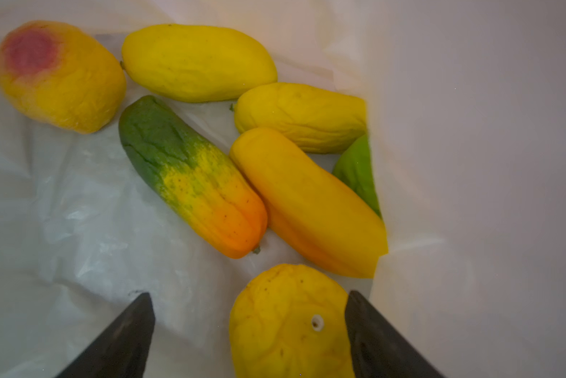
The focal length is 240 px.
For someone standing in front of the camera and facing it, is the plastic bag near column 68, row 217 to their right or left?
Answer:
right
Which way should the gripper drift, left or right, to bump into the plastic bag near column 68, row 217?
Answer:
left
